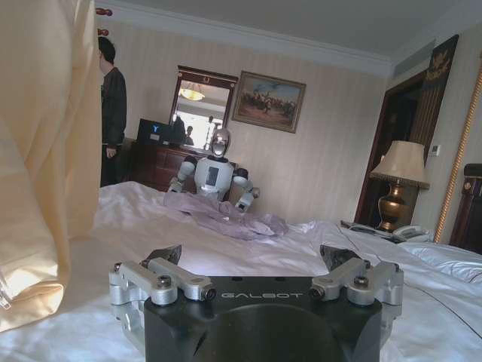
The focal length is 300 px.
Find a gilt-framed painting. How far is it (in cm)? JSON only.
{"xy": [268, 101], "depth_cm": 361.6}
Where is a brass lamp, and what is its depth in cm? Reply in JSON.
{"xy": [401, 167], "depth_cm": 222.1}
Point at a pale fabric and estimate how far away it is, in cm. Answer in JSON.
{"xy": [134, 225], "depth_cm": 94.1}
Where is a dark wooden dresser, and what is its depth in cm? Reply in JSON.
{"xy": [465, 237], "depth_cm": 176.2}
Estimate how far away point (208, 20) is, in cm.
354.5
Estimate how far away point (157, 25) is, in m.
3.62
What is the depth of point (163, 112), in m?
3.69
